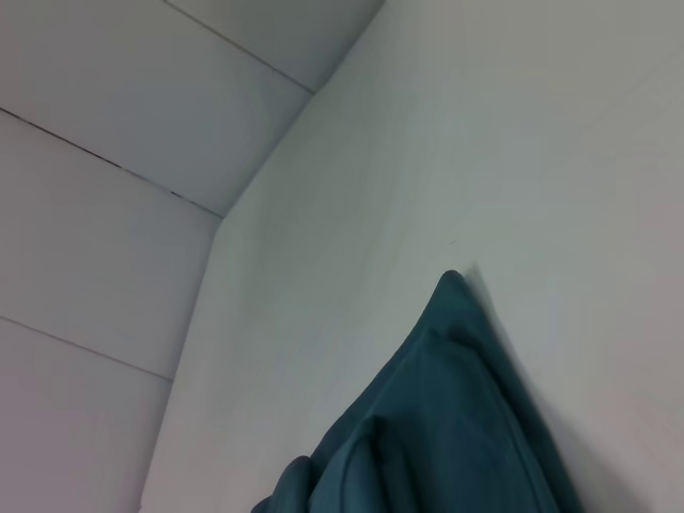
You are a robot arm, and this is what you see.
Along the camera's viewing axis, the point at (48, 301) is 108 centimetres out.
Along the camera's viewing axis, the point at (373, 270) is 60 centimetres out.
Along the camera's viewing axis, the point at (34, 268) is 109 centimetres out.
Along the camera's viewing axis, the point at (519, 335) is 38 centimetres out.
Along the camera's viewing axis, the point at (270, 483) is 59 centimetres out.
Along the camera's viewing axis, the point at (41, 196) is 116 centimetres out.
The camera sees the point at (363, 245) at a depth of 64 centimetres.
